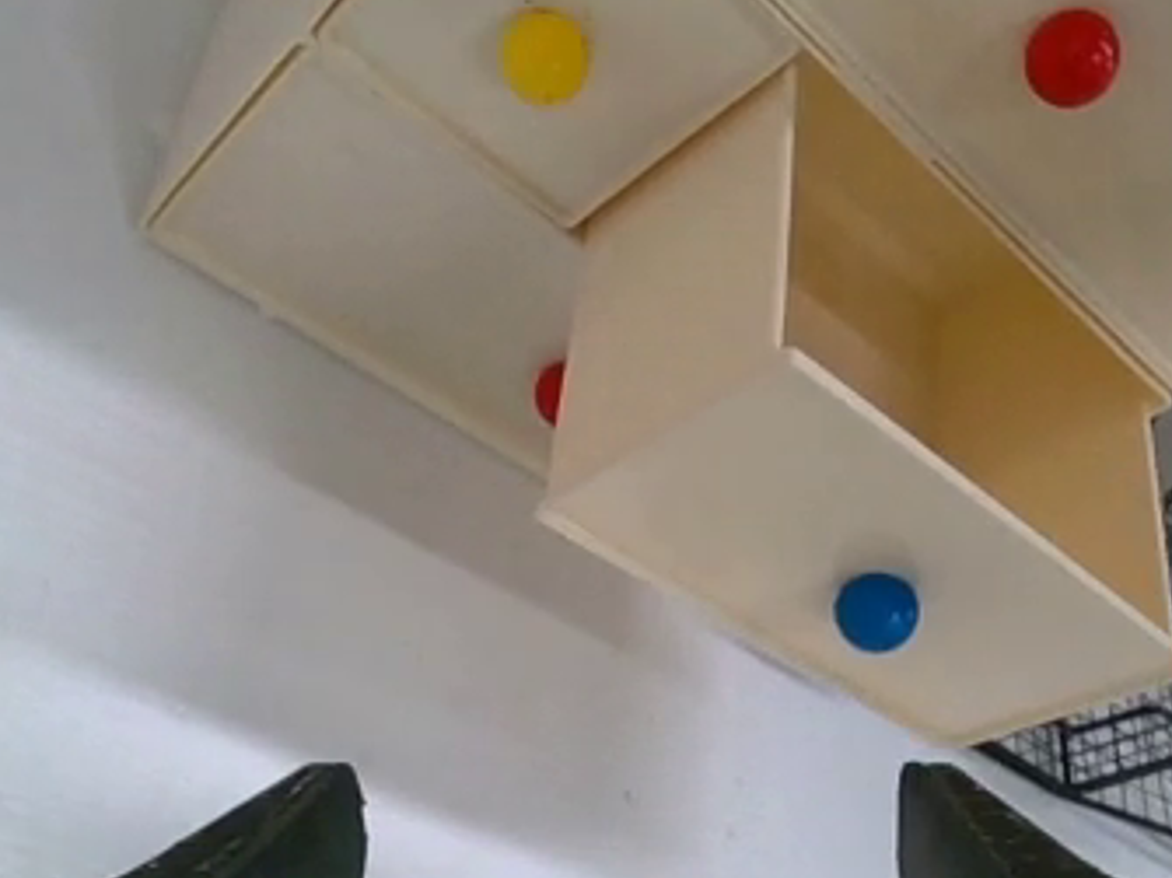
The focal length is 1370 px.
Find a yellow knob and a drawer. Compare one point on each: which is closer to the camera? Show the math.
Yellow knob: pixel (544, 47), depth ≈ 28.5 cm
Drawer: pixel (823, 393), depth ≈ 25.5 cm
Depths: 25.5 < 28.5
Closer to the camera: drawer
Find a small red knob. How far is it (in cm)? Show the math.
Pixel: (1072, 54)
Edges: (1026, 57), (1121, 57)
Span in pixels = 1121 − 1026 = 95 px
True span ≈ 1.9 cm
Depth = focal length × true span ÷ span in pixels = 1370 × 1.9 ÷ 95 = 27.4 cm
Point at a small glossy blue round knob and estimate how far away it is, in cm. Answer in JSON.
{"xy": [879, 606], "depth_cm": 30.6}
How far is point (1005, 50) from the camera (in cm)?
28.4
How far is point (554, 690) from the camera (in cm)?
39.6
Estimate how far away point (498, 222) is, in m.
0.334
